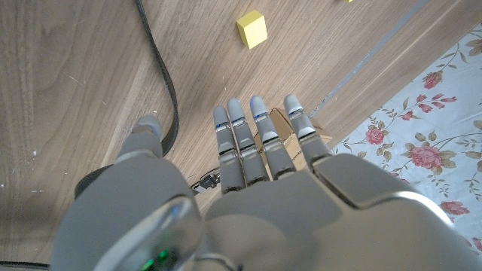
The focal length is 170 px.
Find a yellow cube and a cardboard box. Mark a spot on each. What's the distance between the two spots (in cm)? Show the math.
Yellow cube: pixel (251, 25), depth ≈ 19.7 cm
Cardboard box: pixel (279, 115), depth ≈ 33.4 cm
Difference in the image plane ≈ 10.3 cm
Depth difference = 33.4 − 19.7 = 13.7 cm
Total distance = √(difference in the image plane² + depth difference²) = √(10.3² + 13.7²) = 17.1 cm
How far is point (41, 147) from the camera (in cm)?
22.2
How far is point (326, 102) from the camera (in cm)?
40.1
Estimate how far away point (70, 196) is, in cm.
29.6
